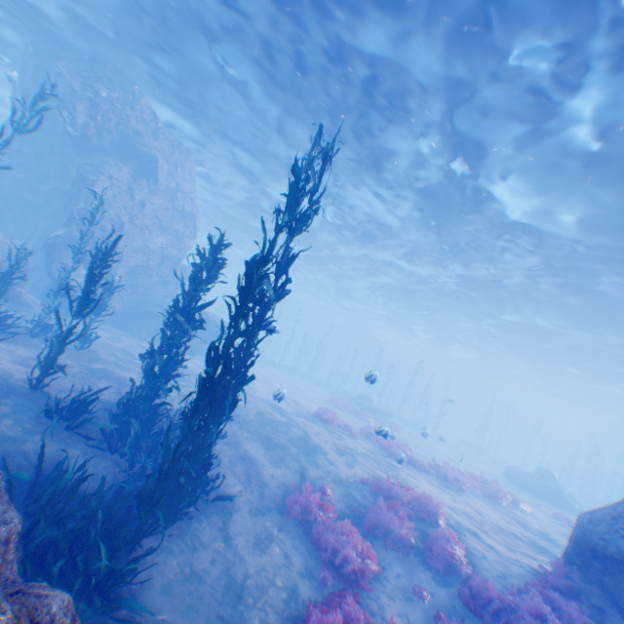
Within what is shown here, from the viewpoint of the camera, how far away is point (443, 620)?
20.8 ft

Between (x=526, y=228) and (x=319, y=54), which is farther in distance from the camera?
(x=526, y=228)

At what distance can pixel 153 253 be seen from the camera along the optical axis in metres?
20.2

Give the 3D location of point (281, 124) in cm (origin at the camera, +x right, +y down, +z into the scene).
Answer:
(-149, -910, 1513)

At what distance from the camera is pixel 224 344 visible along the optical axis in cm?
603

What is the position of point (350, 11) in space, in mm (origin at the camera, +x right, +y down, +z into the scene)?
(1133, -8850, 9180)

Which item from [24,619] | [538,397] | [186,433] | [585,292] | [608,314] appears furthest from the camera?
[538,397]

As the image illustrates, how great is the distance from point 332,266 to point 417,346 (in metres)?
33.8

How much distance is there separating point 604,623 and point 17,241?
22.9 meters

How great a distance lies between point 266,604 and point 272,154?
62.0 feet

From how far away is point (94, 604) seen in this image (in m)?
4.46

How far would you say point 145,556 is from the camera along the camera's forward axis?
5566mm

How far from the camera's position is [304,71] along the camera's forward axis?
38.7 feet

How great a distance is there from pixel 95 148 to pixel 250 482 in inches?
742

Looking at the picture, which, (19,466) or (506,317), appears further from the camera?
(506,317)

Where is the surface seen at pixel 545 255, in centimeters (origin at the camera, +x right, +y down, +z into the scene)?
(1241, -298, 1658)

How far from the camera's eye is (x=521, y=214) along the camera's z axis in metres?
14.4

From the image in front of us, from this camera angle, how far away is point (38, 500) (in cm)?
523

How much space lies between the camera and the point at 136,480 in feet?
22.7

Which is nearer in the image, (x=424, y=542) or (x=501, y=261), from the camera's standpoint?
(x=424, y=542)

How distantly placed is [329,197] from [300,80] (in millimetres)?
8021

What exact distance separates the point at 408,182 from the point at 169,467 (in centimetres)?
1536

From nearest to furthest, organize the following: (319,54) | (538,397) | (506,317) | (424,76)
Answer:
(424,76) → (319,54) → (506,317) → (538,397)
